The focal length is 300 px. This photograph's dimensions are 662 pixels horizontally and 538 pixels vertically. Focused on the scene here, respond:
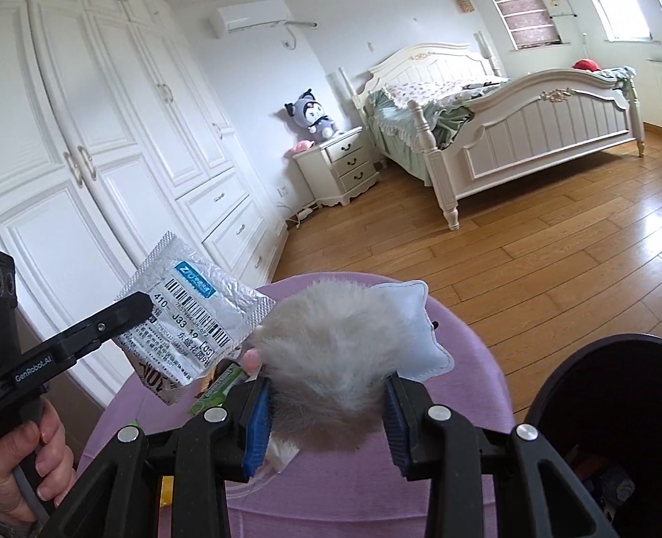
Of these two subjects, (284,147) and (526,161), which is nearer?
(526,161)

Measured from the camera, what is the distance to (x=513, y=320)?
0.831 meters

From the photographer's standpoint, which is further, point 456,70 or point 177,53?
point 456,70

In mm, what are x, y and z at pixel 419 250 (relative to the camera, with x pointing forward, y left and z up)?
(1460, -447, 96)

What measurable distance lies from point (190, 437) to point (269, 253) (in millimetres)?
2035

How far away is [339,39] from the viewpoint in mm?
2644

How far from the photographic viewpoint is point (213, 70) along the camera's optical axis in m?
2.119

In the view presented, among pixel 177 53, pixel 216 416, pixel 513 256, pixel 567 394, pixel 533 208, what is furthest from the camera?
pixel 177 53

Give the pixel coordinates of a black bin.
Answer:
(625, 447)

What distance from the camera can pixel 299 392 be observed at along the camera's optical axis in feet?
0.288

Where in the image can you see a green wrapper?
(219, 389)

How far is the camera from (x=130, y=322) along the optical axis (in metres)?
0.154

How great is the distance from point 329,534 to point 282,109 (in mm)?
3072

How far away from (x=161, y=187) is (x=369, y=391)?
131.4 cm

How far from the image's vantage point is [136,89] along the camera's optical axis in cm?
105.3

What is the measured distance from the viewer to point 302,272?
185.1 centimetres

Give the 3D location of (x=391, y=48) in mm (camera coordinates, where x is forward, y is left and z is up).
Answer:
(2677, -691, 2543)

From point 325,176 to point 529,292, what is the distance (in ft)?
6.885

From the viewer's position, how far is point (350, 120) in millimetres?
3077

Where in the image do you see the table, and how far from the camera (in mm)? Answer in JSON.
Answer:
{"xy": [470, 350], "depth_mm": 211}
